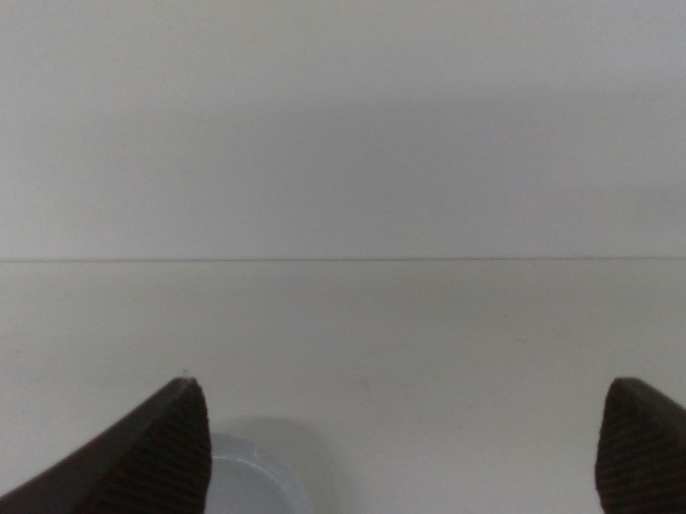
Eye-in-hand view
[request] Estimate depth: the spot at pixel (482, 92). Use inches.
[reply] 19.5 inches
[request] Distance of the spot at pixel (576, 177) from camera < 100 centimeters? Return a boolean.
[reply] true
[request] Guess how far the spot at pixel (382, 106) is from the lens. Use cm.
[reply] 51.7 centimeters
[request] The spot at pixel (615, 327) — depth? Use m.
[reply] 0.524 meters
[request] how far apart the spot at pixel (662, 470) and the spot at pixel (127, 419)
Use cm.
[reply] 7.9 centimeters
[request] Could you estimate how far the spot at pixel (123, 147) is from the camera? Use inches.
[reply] 23.4 inches
